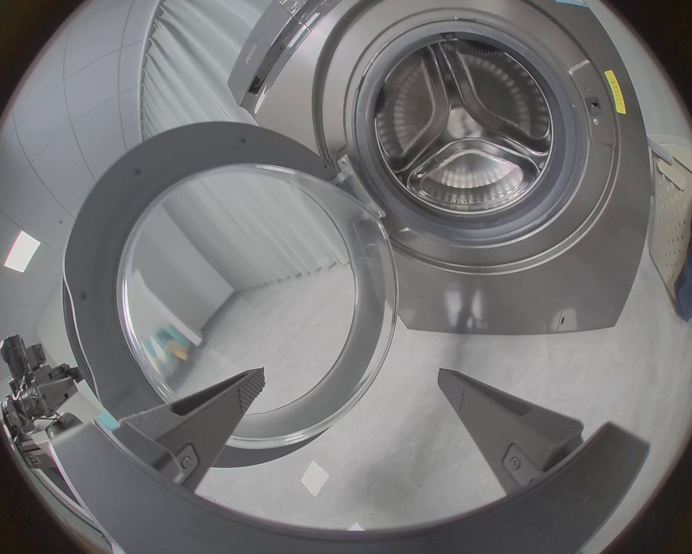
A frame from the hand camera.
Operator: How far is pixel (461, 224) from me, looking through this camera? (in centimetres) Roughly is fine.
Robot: 29 centimetres
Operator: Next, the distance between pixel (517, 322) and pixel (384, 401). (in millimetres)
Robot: 399 millimetres
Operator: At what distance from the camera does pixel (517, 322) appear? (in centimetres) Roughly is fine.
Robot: 33 centimetres
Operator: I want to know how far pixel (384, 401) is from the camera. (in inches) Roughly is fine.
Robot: 18 inches
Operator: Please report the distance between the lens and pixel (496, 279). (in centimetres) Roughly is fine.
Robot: 30 centimetres
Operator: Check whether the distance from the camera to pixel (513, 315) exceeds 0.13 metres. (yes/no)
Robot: Yes
